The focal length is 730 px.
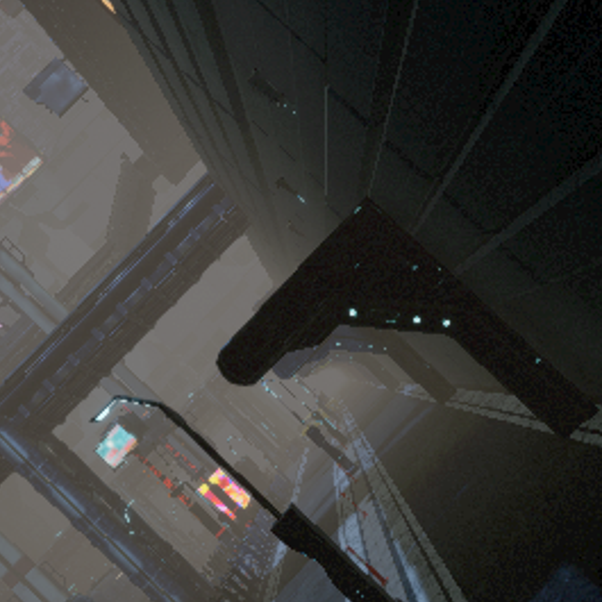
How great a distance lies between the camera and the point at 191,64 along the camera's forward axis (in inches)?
548

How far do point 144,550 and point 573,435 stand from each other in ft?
76.4

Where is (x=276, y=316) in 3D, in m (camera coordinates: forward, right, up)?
(11.40, -0.36, -0.25)

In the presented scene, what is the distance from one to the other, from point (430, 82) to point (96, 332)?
23892 mm

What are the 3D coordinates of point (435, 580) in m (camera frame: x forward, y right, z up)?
(11.35, 2.15, -4.44)

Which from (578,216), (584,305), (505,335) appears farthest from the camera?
(505,335)

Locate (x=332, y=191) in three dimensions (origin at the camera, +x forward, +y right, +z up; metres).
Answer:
(13.40, 0.62, 2.00)

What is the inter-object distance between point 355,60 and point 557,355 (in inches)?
248

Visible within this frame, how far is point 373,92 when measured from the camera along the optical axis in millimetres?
7734

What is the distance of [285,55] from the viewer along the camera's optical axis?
32.3 feet

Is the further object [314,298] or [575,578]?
[314,298]

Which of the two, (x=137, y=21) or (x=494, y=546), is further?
(x=137, y=21)

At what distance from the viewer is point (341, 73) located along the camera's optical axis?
8.04m

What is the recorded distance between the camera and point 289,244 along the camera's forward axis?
28.6 meters

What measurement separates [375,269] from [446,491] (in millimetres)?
5951

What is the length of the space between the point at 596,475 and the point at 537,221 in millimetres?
4069

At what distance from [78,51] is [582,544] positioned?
36075mm

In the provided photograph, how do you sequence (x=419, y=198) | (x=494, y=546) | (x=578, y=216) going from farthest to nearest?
1. (x=494, y=546)
2. (x=419, y=198)
3. (x=578, y=216)

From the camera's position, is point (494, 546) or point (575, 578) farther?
point (494, 546)

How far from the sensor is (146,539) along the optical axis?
95.1 ft

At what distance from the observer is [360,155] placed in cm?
1007

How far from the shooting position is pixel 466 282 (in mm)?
11190

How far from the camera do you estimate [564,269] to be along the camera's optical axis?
755 cm
